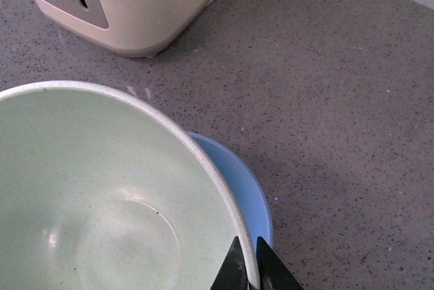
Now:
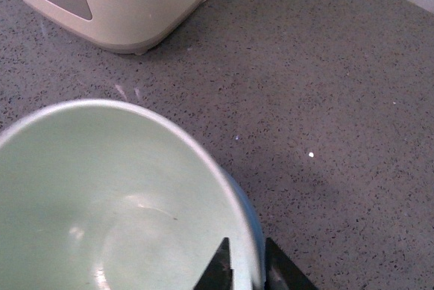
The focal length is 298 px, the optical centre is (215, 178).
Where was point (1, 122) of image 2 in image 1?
hidden
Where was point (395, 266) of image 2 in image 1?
[392, 240]
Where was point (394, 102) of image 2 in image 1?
[387, 90]
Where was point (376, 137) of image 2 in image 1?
[371, 123]
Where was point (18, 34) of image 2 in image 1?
[40, 44]
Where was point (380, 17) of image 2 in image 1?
[373, 11]
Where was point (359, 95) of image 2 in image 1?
[354, 85]
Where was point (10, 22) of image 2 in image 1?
[33, 34]
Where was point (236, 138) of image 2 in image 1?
[242, 129]
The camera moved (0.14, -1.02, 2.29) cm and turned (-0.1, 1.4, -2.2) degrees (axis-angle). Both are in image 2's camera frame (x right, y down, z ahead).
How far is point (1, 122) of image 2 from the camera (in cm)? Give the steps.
Same point in image 1: hidden, so can't triangulate
Estimated depth: about 23.4 cm
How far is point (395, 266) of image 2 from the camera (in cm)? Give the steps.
Same point in image 1: (392, 240)
Lens distortion: small
Corrected for the turn = (392, 240) rotated by (0.1, -1.4, 2.2) degrees = (380, 245)
Shift in y = 245 - 266 = -21 px
Pixels from centre = 245 - 178 = 67 px
Depth = (focal length * move down - pixels from centre * move ahead) / shift = (298 * (-1.02) - 67 * 2.29) / (-21) = (-303.96 - 153.43) / (-21) = -457.39 / (-21) = 21.8 cm
